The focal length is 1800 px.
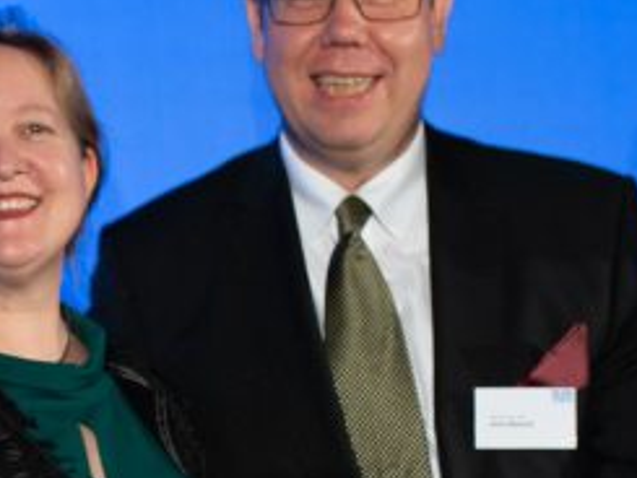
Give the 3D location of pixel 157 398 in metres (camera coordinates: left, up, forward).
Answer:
(0.24, -0.24, 2.71)

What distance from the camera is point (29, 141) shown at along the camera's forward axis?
2.56m

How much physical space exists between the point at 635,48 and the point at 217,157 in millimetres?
1003

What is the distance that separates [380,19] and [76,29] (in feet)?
2.58

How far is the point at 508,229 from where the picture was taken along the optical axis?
2967mm

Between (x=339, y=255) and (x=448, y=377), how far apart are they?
260 mm

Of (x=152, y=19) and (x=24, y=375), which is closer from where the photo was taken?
(x=24, y=375)

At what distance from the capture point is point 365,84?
2951mm

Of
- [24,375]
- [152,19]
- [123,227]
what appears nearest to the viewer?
[24,375]

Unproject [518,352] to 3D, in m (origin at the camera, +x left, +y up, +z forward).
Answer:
(-0.32, -0.18, 2.89)

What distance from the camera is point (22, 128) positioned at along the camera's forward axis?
2.57 metres

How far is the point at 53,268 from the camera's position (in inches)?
104

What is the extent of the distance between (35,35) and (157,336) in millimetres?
553

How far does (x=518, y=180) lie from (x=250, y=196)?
0.45 m

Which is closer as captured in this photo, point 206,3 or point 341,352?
point 341,352

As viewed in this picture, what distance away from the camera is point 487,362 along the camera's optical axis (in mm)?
2875

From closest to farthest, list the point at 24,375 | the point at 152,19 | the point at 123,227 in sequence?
the point at 24,375
the point at 123,227
the point at 152,19

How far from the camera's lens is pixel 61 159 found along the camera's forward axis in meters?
2.59

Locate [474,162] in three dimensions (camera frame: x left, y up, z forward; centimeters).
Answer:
(-26, 13, 305)

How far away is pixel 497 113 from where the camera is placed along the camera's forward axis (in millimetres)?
3962

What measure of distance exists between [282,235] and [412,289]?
23 centimetres

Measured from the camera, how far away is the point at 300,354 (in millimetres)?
2831

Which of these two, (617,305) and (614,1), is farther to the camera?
(614,1)
